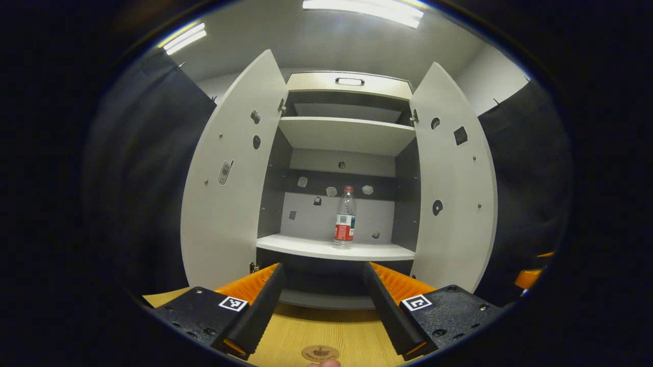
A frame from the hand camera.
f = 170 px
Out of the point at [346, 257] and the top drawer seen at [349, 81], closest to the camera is the point at [346, 257].
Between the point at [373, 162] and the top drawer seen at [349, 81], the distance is 427 mm.
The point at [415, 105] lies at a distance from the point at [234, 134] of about 563 mm.
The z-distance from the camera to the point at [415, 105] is 445 mm.
